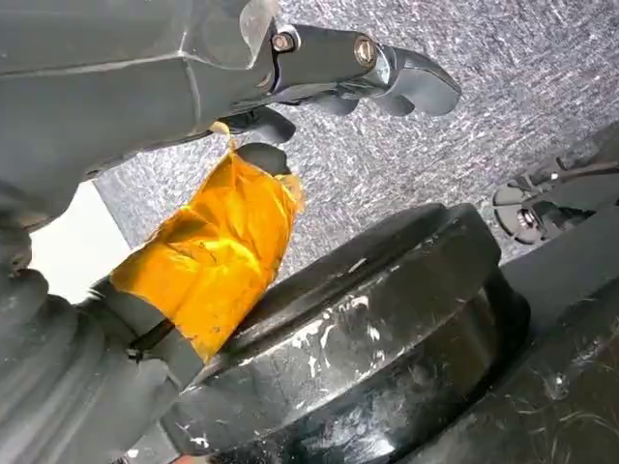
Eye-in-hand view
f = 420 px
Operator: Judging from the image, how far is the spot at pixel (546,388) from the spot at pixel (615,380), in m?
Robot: Around 0.021 m
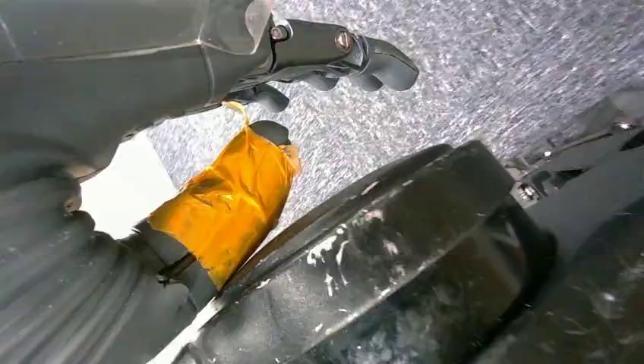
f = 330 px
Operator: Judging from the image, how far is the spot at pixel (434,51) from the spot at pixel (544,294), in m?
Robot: Around 0.616 m
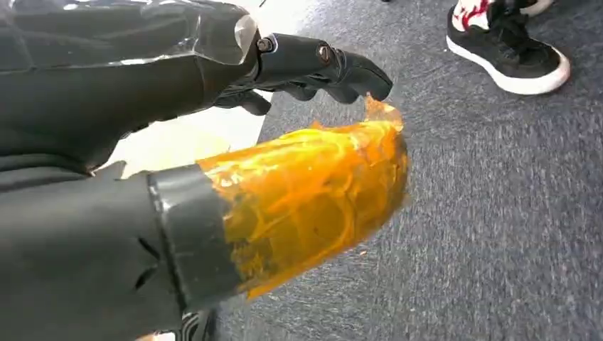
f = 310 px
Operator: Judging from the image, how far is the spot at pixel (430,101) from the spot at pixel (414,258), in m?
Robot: Around 0.349 m
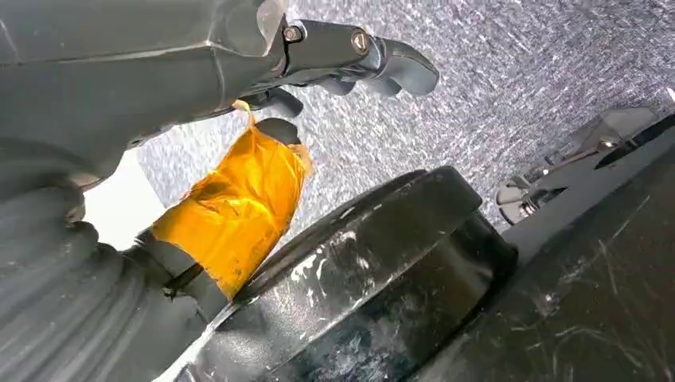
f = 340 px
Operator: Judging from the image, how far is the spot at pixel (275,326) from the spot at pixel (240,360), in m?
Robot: Around 0.015 m
